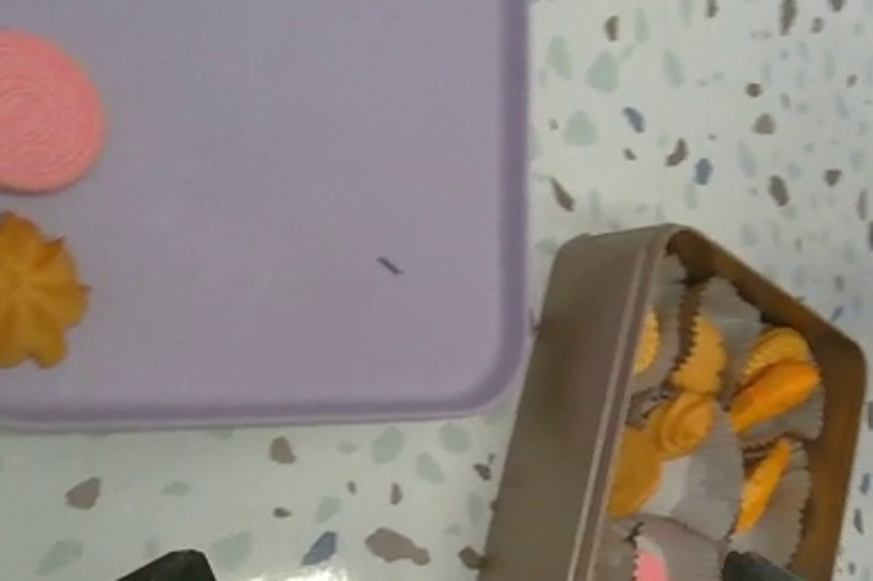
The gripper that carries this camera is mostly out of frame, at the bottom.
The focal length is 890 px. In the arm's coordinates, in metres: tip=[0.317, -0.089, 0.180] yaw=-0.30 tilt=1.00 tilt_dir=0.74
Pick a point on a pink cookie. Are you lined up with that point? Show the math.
Pink cookie: pixel (16, 114)
Where the gripper would land, going straight down: (144, 484)
Offset right in the image ≈ -0.038 m
Offset up in the image ≈ 0.107 m
Image right, in the arm's axes = (cos(yaw), sin(yaw)) = (cos(-0.30), sin(-0.30)) = (0.955, -0.296)
Image up, in the arm's axes = (-sin(yaw), cos(yaw)) = (0.296, 0.955)
Move = offset right × image right + offset up × image up = -0.038 × (0.955, -0.296) + 0.107 × (0.296, 0.955) = (-0.005, 0.113) m
Goal = tip + move = (0.317, -0.089) + (-0.005, 0.113) = (0.312, 0.024) m
Length of the move = √((-0.005)² + 0.113²) = 0.113 m
Lined up (within 0.02 m)? 0.113 ≥ 0.02, so no
